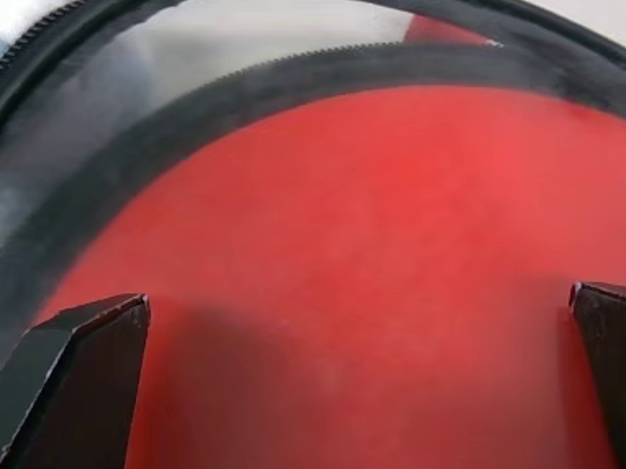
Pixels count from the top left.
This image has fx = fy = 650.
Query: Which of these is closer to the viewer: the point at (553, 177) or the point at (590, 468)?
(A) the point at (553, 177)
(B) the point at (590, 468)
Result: (B)
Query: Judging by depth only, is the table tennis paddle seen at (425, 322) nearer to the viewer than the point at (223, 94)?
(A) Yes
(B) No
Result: (A)
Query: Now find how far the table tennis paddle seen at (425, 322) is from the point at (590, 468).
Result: 3.2 cm.
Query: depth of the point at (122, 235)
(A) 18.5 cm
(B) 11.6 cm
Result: (B)
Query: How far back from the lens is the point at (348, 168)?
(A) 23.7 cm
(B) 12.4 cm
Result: (B)
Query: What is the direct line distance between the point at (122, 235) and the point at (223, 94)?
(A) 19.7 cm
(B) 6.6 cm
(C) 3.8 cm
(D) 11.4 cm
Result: (C)
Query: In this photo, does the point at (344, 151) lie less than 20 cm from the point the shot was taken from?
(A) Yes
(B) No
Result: (A)
